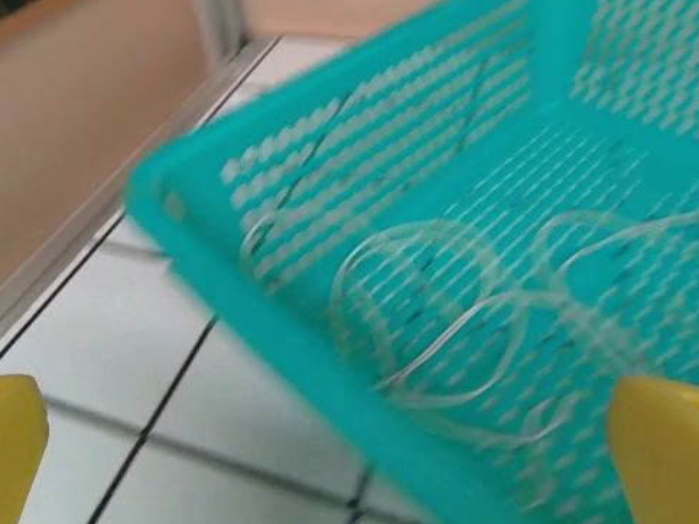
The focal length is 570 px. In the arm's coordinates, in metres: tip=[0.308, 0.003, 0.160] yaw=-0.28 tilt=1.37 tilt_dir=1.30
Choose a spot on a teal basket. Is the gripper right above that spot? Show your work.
Teal basket: pixel (278, 322)
Spot straight below the gripper: below the image
Error right in the image ≈ -0.016 m
Error up in the image ≈ 0.053 m
Image right, in the arm's axes = (cos(yaw), sin(yaw)) = (cos(-0.28), sin(-0.28)) = (0.961, -0.276)
Image up, in the arm's axes = (-sin(yaw), cos(yaw)) = (0.276, 0.961)
Move = error right × image right + error up × image up = -0.016 × (0.961, -0.276) + 0.053 × (0.276, 0.961) = (-0.001, 0.055) m
New position = tip + move = (0.308, 0.003) + (-0.001, 0.055) = (0.307, 0.058) m
Distance to move = √((-0.001)² + 0.055²) = 0.055 m
Lined up (within 0.02 m)? 0.055 ≥ 0.02, so no
